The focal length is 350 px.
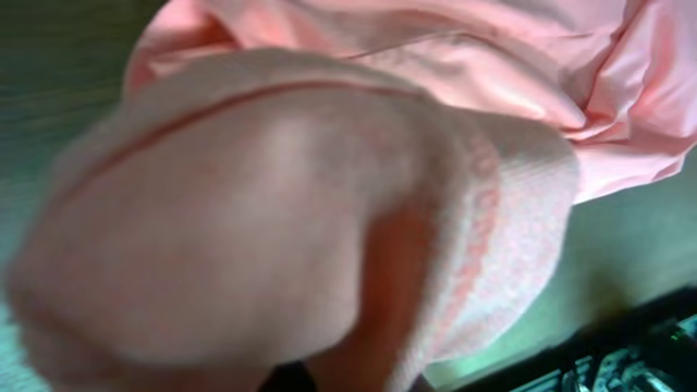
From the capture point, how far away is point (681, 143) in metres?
0.27

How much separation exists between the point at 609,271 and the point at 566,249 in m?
0.09

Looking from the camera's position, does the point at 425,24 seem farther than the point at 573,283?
No

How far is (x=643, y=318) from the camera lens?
0.44 m

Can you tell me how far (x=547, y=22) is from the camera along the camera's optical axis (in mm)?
215

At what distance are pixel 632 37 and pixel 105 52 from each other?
313mm

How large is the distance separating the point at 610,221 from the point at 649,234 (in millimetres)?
77

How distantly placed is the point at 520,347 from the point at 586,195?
0.634 feet

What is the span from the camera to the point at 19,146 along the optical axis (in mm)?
161

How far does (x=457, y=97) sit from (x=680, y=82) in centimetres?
18.5

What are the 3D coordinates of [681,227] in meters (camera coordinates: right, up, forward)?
(0.370, -0.034, 0.390)

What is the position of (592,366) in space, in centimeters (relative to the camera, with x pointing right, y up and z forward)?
(28.1, -19.6, 40.4)

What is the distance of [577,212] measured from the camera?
318 millimetres

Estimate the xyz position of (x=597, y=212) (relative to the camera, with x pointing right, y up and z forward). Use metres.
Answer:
(0.232, -0.015, 0.328)

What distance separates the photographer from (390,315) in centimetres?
7.8

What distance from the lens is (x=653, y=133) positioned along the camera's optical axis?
0.890 ft

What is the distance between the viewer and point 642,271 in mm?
401

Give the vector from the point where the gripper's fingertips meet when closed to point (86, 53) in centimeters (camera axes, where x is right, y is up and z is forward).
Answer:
(-11.6, 9.8, 6.1)

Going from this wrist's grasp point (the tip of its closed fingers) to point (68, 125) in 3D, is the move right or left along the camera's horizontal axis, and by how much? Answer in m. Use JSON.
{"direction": "left", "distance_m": 0.131}

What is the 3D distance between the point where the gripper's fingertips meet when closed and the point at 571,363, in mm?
426

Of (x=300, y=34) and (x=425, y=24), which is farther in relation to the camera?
(x=425, y=24)

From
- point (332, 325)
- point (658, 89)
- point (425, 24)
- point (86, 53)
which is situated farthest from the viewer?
point (658, 89)

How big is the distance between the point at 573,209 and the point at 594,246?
0.219ft

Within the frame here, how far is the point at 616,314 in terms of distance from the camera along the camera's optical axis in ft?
1.39

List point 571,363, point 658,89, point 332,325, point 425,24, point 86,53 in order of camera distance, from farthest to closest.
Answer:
point 571,363, point 658,89, point 425,24, point 86,53, point 332,325

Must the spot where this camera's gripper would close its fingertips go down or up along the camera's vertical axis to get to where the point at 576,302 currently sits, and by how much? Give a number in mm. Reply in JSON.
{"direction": "down", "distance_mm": 81}

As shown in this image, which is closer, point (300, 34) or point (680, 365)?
point (300, 34)
